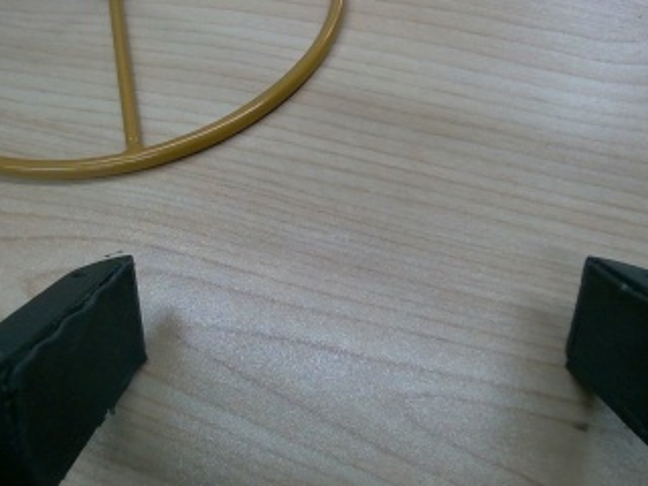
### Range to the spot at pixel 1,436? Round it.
It's roughly 6cm from the lens.

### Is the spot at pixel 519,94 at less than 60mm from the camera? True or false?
false

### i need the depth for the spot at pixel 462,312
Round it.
Its depth is about 12cm.

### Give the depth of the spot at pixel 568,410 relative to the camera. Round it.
About 11cm.

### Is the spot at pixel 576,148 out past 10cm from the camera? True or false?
true

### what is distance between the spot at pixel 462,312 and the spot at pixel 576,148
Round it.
That's roughly 7cm.

